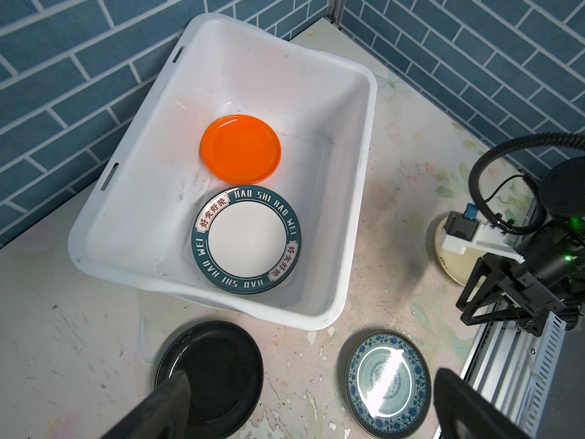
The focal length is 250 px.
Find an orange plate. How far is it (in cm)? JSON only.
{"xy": [241, 151], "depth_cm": 47.8}
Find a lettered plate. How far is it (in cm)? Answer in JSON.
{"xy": [246, 242], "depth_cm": 43.0}
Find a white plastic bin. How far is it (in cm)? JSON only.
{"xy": [239, 71], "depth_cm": 45.6}
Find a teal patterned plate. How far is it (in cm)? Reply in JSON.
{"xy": [387, 382], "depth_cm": 42.1}
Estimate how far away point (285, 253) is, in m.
0.43
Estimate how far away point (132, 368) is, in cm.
36.6
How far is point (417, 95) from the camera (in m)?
0.65
